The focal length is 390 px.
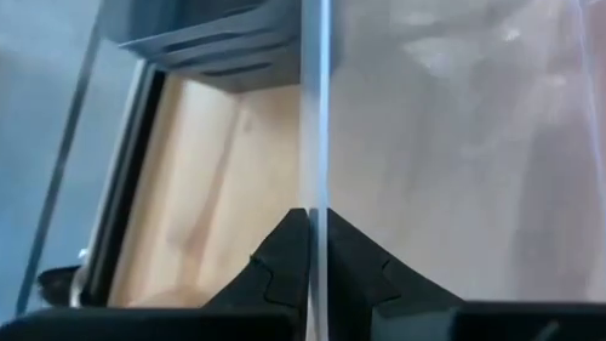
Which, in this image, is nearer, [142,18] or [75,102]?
[142,18]

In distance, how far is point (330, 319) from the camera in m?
0.086

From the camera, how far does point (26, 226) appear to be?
1711 millimetres

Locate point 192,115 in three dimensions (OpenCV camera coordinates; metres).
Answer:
(-0.107, -0.053, 0.371)

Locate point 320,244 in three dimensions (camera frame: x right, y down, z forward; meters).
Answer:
(0.004, 0.016, 0.088)

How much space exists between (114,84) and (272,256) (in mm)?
1771

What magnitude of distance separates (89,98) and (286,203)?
166.2 centimetres

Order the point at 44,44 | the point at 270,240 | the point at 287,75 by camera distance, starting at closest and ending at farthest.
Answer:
the point at 270,240 → the point at 287,75 → the point at 44,44

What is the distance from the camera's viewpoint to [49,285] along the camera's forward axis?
1.243 ft

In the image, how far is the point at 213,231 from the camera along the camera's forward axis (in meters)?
0.345

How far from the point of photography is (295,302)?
59 millimetres

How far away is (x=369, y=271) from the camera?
0.070m

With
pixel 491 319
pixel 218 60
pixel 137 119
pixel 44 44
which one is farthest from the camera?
pixel 44 44

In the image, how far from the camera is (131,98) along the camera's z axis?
38.6cm

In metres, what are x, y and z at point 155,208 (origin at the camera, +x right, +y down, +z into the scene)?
(-0.143, 0.036, 0.373)

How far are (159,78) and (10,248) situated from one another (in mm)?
1872

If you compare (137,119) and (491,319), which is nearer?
(491,319)

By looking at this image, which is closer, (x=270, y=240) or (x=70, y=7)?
(x=270, y=240)

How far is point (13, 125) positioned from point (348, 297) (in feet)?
7.541

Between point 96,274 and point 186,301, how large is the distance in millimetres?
114

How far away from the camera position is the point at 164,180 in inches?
14.70

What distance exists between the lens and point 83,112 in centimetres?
166.4

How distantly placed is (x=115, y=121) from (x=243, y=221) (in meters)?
1.459
